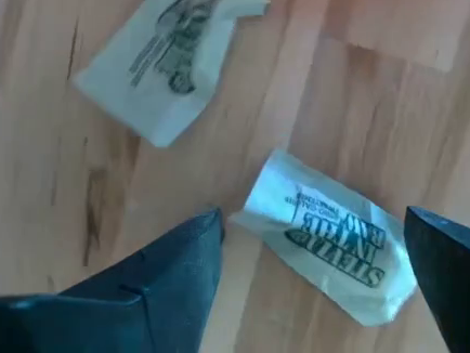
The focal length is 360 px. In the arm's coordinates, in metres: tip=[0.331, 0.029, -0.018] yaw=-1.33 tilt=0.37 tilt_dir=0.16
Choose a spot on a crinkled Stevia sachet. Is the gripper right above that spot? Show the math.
Crinkled Stevia sachet: at (328, 233)
Going straight down, the gripper lands at: (318, 219)
Offset right in the picture ≈ 0.001 m
Offset up in the picture ≈ -0.002 m
Picture right, in the arm's axes = (cos(yaw), sin(yaw)) = (cos(-1.33), sin(-1.33)) = (0.238, -0.971)
Picture up, in the arm's axes = (-sin(yaw), cos(yaw)) = (0.971, 0.238)
Move = offset right × picture right + offset up × picture up = 0.001 × (0.238, -0.971) + (-0.002) × (0.971, 0.238) = (-0.002, -0.001) m
New position = tip + move = (0.331, 0.029) + (-0.002, -0.001) = (0.329, 0.028) m
Length of the move = √((-0.002)² + (-0.001)²) = 0.002 m
Lined up (within 0.02 m)? 0.002 < 0.02, so yes
